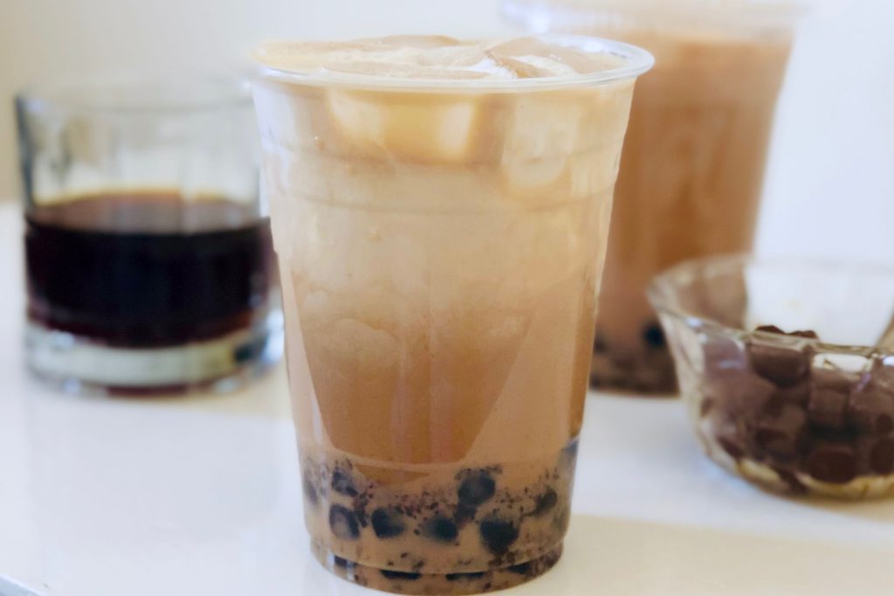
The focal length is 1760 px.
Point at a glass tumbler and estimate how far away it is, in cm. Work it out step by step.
Location: (145, 234)
Endpoints: (123, 79), (169, 390)
Size in pixels = sqrt((169 - 123)^2 + (390 - 79)^2) = 314 px
Actual size: about 9.4 cm
Depth = focal length * actual size / size in pixels = 1760 * 9.4 / 314 = 52.7 cm
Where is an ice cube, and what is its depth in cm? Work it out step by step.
Location: (408, 125)
Endpoints: (331, 113), (476, 135)
Size in pixels = sqrt((476 - 331)^2 + (135 - 113)^2) = 147 px
Actual size: about 3.1 cm
Depth = focal length * actual size / size in pixels = 1760 * 3.1 / 147 = 37.1 cm
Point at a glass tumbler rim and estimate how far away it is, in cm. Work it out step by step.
Location: (137, 94)
Endpoints: (15, 96), (250, 90)
Size in pixels = sqrt((250 - 15)^2 + (96 - 90)^2) = 235 px
Actual size: about 7.7 cm
Depth = focal length * actual size / size in pixels = 1760 * 7.7 / 235 = 57.7 cm
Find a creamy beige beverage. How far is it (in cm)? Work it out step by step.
Location: (443, 293)
Endpoints: (429, 592), (447, 42)
Size in pixels = sqrt((447 - 429)^2 + (592 - 42)^2) = 550 px
Actual size: about 12.2 cm
Depth = focal length * actual size / size in pixels = 1760 * 12.2 / 550 = 39.0 cm
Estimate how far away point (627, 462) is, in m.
0.47
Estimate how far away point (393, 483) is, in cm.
39.3
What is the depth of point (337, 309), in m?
0.39
